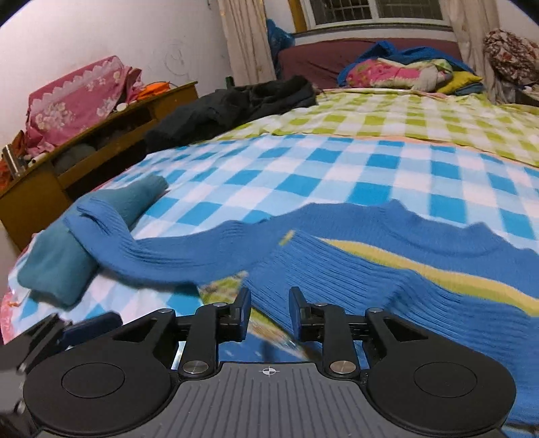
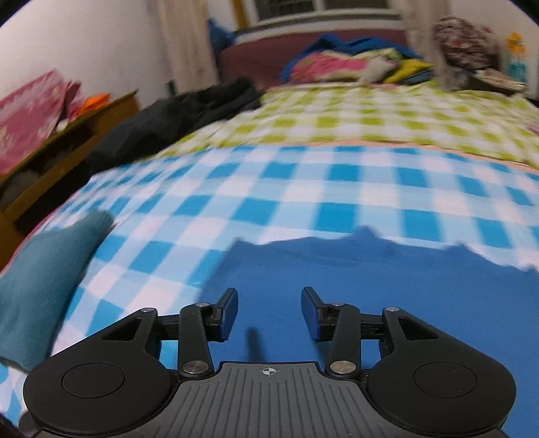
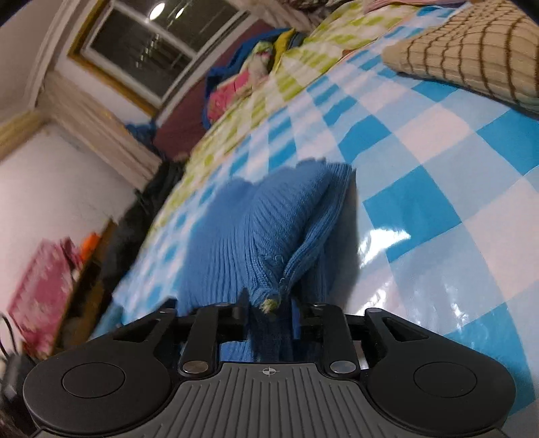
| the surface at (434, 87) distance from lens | 18 cm. |
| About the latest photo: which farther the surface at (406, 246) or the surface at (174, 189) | The surface at (174, 189). |
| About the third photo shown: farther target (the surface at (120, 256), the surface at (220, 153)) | The surface at (120, 256). |
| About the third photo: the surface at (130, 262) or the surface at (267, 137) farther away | The surface at (130, 262). |
